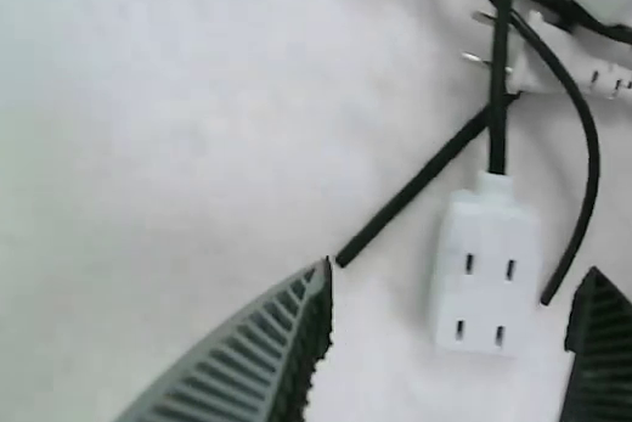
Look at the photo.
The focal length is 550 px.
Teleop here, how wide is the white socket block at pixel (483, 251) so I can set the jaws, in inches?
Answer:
approx. 1.2in
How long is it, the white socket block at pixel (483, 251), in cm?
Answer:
approx. 5.5cm
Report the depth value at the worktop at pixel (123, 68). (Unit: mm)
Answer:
approx. 170mm
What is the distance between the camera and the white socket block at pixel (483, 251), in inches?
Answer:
approx. 6.4in
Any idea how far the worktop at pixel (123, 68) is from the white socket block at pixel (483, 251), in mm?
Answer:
approx. 122mm
